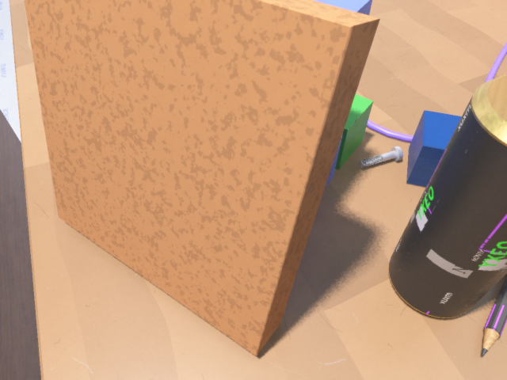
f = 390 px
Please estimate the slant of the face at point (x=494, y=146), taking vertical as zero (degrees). 0°
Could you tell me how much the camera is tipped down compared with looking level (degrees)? 49°
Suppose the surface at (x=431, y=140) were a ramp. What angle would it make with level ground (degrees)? 0°
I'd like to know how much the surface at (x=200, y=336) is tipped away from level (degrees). 0°
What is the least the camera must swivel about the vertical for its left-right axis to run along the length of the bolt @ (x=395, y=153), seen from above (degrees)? 21°
